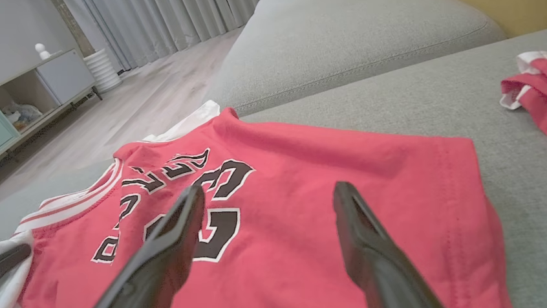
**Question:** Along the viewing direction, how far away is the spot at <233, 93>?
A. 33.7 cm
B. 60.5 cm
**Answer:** B

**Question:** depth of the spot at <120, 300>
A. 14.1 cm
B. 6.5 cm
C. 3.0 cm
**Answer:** B

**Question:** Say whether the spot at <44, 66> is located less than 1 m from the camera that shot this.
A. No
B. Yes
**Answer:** A

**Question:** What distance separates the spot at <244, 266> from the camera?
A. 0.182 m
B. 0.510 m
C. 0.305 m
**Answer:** A

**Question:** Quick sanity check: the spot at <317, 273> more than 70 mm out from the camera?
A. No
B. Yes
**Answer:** B

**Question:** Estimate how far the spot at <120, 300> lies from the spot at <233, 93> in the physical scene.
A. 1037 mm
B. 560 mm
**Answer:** B

